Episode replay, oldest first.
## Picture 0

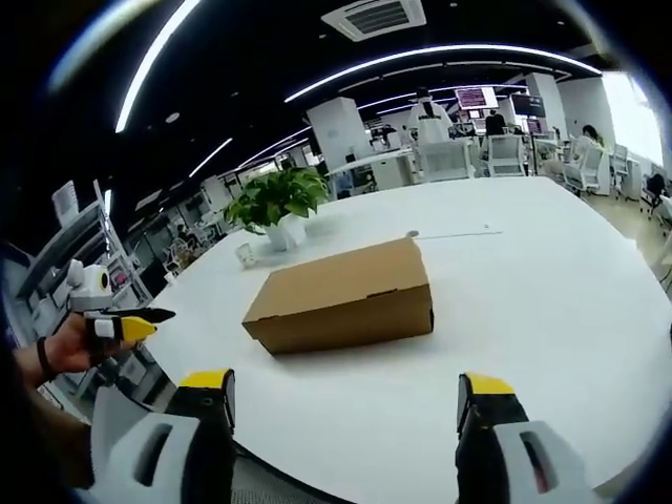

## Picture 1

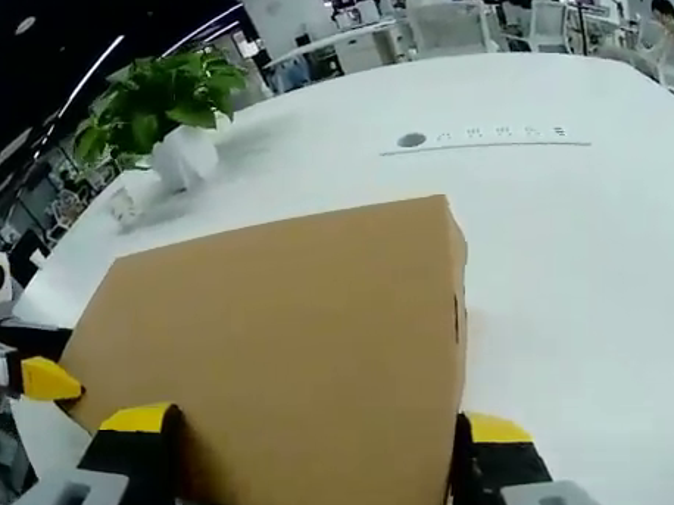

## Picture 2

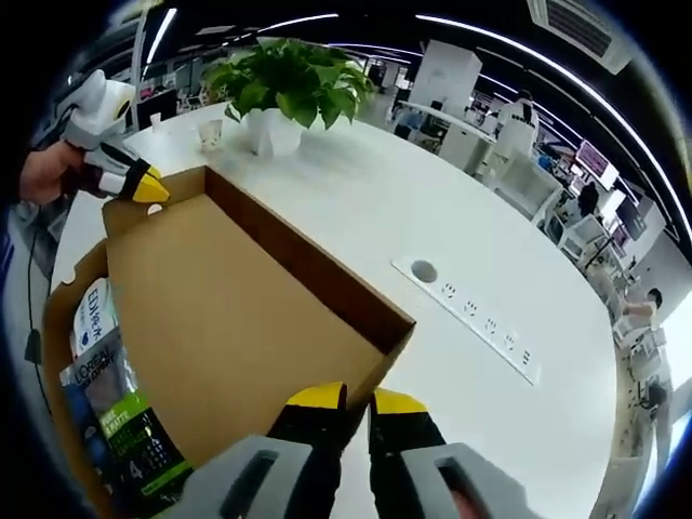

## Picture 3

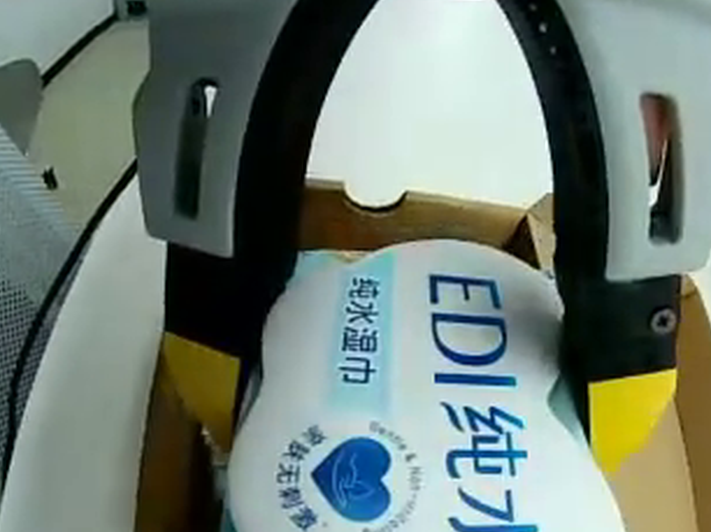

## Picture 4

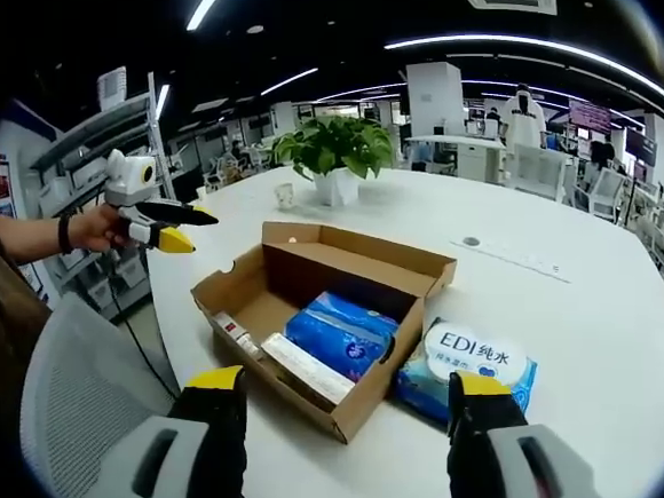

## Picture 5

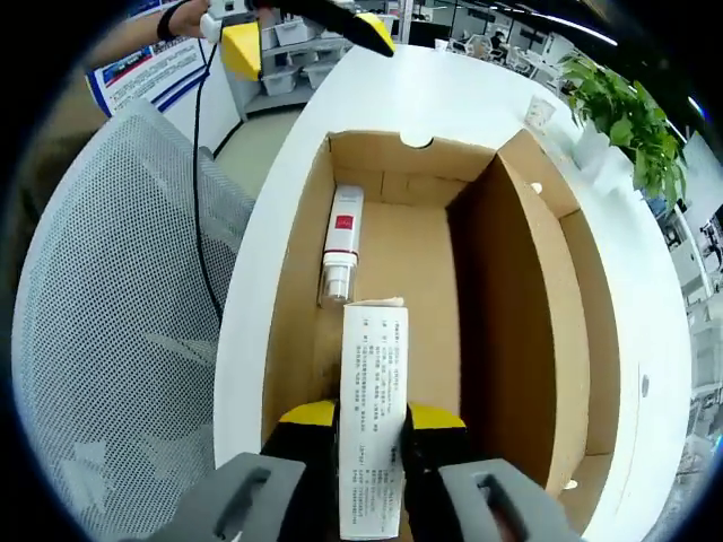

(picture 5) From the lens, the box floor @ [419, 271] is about 21 centimeters away.
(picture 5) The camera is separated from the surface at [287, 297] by 13 centimeters.
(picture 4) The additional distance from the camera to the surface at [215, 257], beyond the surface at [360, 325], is 35 centimeters.
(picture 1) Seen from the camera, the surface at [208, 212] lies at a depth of 46 centimeters.
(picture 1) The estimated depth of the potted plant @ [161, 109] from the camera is 46 centimeters.
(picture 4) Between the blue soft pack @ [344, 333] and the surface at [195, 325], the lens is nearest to the blue soft pack @ [344, 333].
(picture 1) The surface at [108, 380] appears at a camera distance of 13 centimeters.
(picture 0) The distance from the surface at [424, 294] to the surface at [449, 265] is 20 centimeters.
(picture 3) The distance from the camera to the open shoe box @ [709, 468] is 21 centimeters.
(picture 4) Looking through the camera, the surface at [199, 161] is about 532 centimeters away.
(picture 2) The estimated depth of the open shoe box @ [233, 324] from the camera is 15 centimeters.
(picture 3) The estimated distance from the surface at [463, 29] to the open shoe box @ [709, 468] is 56 centimeters.
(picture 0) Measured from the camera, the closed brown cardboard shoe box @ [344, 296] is 30 centimeters away.
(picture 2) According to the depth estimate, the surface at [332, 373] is 14 centimeters from the camera.
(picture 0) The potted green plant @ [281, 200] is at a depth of 70 centimeters.
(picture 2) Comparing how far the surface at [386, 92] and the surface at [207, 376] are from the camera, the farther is the surface at [386, 92].
